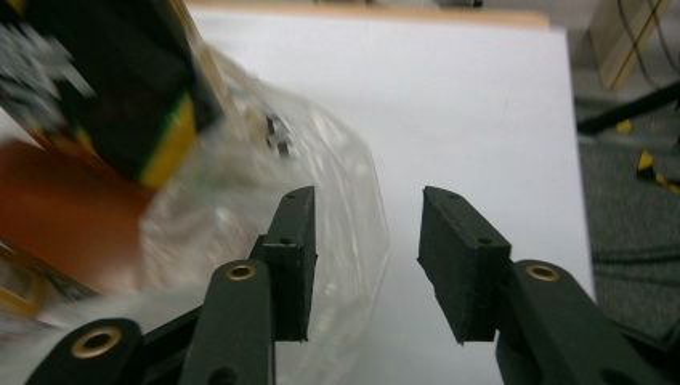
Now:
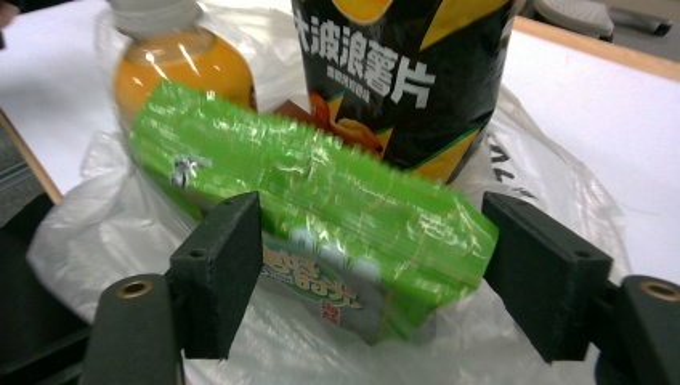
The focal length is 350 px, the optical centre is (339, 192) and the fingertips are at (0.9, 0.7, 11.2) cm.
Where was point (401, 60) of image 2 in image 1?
[11, 29]
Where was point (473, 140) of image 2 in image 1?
[199, 113]
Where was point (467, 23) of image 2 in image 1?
out of view
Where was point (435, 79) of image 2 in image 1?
[64, 45]
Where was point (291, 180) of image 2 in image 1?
out of view
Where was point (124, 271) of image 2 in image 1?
out of view
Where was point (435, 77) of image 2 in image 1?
[61, 43]
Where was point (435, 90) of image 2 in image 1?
[82, 62]
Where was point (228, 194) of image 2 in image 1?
out of view
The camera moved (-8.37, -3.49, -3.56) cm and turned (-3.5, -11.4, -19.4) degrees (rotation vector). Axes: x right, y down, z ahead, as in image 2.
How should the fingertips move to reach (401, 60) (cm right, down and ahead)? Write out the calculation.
Match in image 1: (11, 29)
Lens distortion: small
Without the rotation = (11, 29) rotated by (3.5, 11.4, 19.4) degrees = (177, -54)
Shift in x = 177 − 401 = -224 px
Pixels from centre = 177 − 339 = -162 px
Depth = (focal length × move right − pixels from centre × move ahead) ÷ shift = (350 × (-8.37) − (-162) × (-3.56)) ÷ (-224) = (-2929.5 − 576.72) ÷ (-224) = -3506.22 ÷ (-224) = 15.7 cm
Right of the camera = (x − centre x) × depth ÷ focal length = (401 − 339) × 15.7 ÷ 350 = 2.8 cm
Down from the camera = (y − centre y) × depth ÷ focal length = (60 − 192) × 15.7 ÷ 350 = -5.9 cm
From the fingertips = (right, down, depth) − fingertips = (2.8, -5.9, 15.7) − (0.9, 0.7, 11.2) = (1.9, -6.6, 4.5) cm
Between the fingers? no
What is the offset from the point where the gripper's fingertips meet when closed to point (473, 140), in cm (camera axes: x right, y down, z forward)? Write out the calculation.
Match in image 1: (199, 113)
Lens distortion: small
Without the rotation = (199, 113) rotated by (3.5, 11.4, 19.4) degrees = (308, 65)
Shift in x = 308 − 473 = -165 px
Pixels from centre = 308 − 339 = -31 px
Depth = (focal length × move right − pixels from centre × move ahead) ÷ shift = (350 × (-8.37) − (-31) × (-3.56)) ÷ (-165) = (-2929.5 − 110.36) ÷ (-165) = -3039.86 ÷ (-165) = 18.4 cm
Right of the camera = (x − centre x) × depth ÷ focal length = (473 − 339) × 18.4 ÷ 350 = 7.0 cm
Down from the camera = (y − centre y) × depth ÷ focal length = (140 − 192) × 18.4 ÷ 350 = -2.7 cm
From the fingertips = (right, down, depth) − fingertips = (7.0, -2.7, 18.4) − (0.9, 0.7, 11.2) = (6.1, -3.4, 7.2) cm
Between the fingers? no
